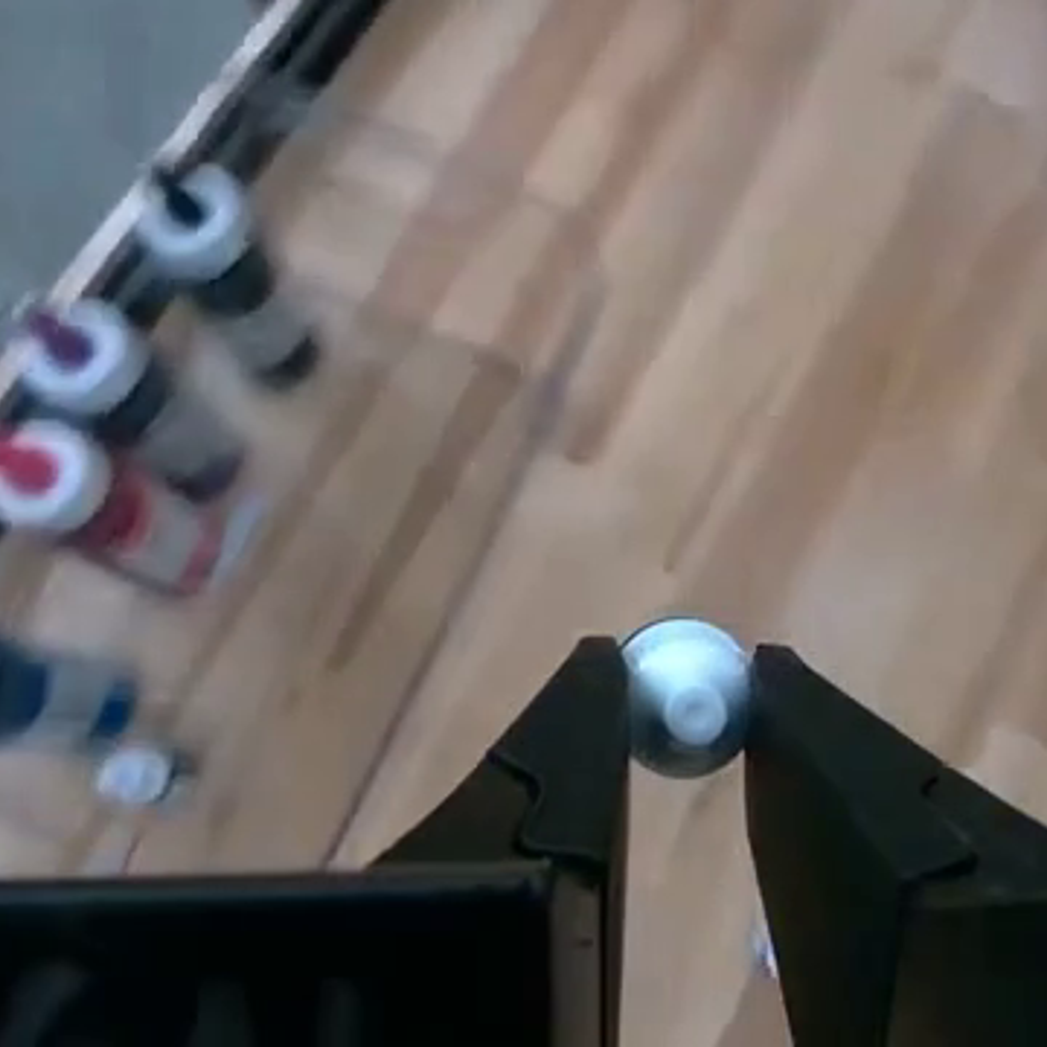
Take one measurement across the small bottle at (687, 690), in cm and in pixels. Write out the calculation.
True size ≈ 1.8 cm
Opposite edges: (680, 617), (697, 776)
Apparent size = √((697 - 680)² + (776 - 617)²) = 160 px
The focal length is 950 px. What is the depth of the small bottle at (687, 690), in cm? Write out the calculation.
Depth = focal length · true size / apparent size = 950 · 1.8 / 160 = 10.7 cm
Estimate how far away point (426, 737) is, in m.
0.345
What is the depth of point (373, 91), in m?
0.414
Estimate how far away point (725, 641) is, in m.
0.106
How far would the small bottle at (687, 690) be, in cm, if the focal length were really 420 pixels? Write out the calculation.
Depth = focal length · true size / apparent size = 420 · 1.8 / 160 = 4.7 cm
